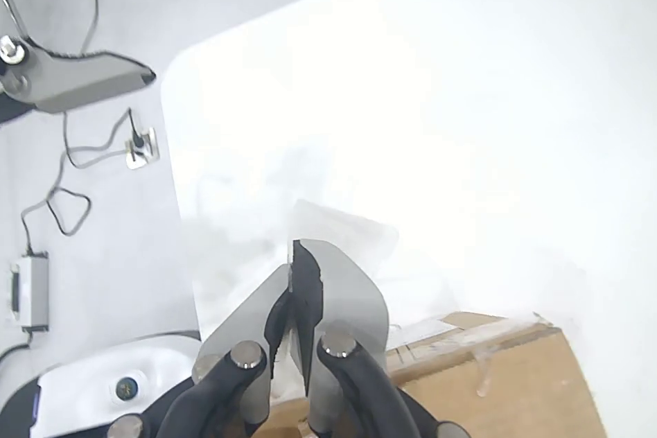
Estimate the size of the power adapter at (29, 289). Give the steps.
Physical size ≈ 27.6 cm
Opposite edges: (29, 334), (30, 254)
Size in pixels = √((30 - 29)² + (334 - 254)²) = 80 px
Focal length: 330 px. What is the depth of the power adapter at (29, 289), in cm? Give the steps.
Depth = focal length · physical size / size in pixels = 330 · 27.6 / 80 = 113.8 cm
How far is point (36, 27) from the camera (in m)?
1.269
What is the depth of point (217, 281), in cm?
34.5
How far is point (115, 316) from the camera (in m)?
1.090
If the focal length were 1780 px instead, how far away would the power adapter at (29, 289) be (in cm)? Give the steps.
Depth = focal length · physical size / size in pixels = 1780 · 27.6 / 80 = 614.1 cm
